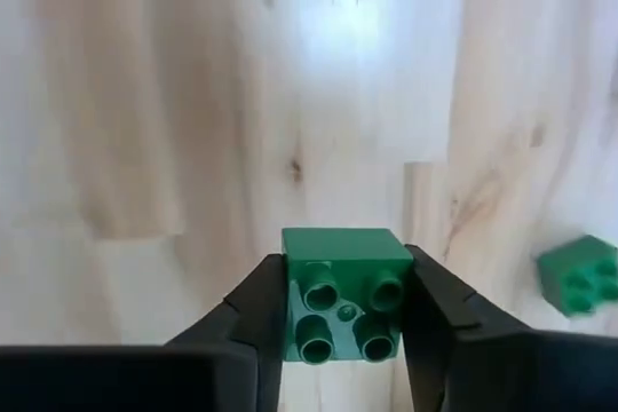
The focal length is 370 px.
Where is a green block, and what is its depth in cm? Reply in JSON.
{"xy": [345, 296], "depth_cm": 8.9}
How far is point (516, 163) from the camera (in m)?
0.178
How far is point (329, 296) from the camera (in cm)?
8.9
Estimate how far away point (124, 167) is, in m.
0.167
